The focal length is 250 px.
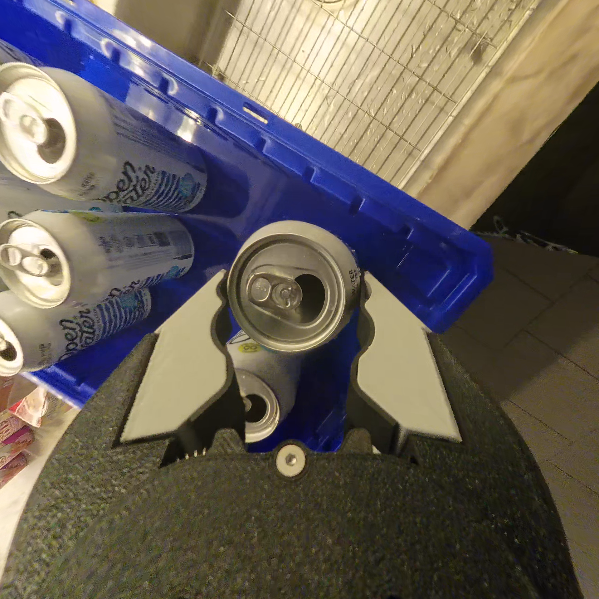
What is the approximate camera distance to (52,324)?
0.624 feet

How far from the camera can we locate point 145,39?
0.428 feet

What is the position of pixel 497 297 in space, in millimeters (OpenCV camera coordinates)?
(878, -9, 1115)

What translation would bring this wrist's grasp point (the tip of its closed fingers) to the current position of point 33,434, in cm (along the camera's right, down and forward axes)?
(-59.6, 31.6, 41.0)

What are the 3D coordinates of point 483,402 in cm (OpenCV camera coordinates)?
(5.0, 2.8, 6.8)

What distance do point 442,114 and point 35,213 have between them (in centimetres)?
53.1

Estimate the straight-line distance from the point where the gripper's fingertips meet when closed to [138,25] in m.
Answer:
0.442

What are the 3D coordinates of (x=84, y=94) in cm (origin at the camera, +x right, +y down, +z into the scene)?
(-11.1, -10.6, 12.9)

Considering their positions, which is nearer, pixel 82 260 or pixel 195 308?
pixel 195 308

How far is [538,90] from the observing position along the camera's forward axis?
0.252 m

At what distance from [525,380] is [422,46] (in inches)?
55.48

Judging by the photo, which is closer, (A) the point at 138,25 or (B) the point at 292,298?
(B) the point at 292,298

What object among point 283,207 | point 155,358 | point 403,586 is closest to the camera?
point 403,586

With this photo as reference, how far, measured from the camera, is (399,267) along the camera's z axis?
0.749 ft

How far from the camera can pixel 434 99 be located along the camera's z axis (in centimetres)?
40.7

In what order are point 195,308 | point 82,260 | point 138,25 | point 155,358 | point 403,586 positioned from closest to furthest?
1. point 403,586
2. point 155,358
3. point 195,308
4. point 82,260
5. point 138,25

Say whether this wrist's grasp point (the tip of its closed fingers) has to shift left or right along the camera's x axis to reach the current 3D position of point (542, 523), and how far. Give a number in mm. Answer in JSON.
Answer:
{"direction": "right", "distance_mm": 45}

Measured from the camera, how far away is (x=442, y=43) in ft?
1.267

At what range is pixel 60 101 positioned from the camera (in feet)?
0.409

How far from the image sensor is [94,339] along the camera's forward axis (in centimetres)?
22.6

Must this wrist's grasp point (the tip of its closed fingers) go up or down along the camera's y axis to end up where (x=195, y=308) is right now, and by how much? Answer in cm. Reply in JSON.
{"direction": "down", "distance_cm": 1.8}

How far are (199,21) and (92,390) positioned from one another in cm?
55.2

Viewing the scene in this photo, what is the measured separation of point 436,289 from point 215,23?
0.573m

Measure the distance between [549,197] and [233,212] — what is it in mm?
454

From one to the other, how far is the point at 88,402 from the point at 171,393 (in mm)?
21

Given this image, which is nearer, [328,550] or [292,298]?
[328,550]

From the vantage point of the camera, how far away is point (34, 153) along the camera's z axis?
13.5cm
